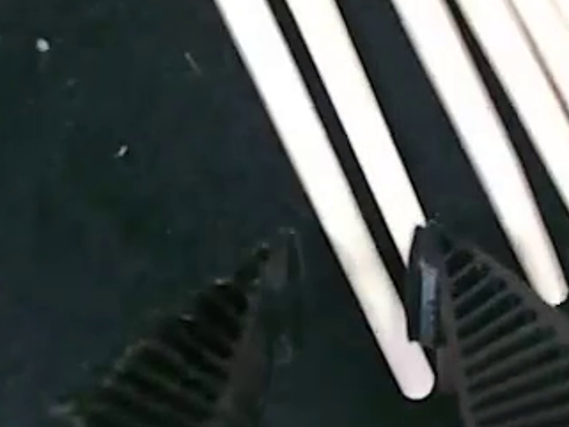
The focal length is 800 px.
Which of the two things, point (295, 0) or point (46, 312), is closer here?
point (295, 0)

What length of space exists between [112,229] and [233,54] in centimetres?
3.4

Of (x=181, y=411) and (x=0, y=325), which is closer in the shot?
(x=181, y=411)

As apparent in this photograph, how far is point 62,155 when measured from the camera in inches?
4.83

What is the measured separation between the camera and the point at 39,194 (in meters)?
0.126

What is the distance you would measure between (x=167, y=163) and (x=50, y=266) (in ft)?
0.086

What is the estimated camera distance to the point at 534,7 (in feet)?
0.353

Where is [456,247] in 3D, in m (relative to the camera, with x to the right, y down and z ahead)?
(0.025, 0.005, 0.115)

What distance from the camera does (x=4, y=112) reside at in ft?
0.394

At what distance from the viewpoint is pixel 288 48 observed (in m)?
0.113

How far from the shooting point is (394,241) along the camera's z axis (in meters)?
0.127

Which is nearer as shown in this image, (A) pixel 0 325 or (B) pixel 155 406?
(B) pixel 155 406

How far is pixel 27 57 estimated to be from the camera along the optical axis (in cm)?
11.6

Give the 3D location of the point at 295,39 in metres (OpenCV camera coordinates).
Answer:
(0.001, -0.024, 0.112)

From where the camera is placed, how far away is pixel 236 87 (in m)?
0.116

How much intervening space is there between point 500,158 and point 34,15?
70mm

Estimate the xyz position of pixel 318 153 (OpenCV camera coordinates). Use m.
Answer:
(0.005, -0.009, 0.120)

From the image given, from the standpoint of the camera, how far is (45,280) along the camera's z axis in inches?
5.24

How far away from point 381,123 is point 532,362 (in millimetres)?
40
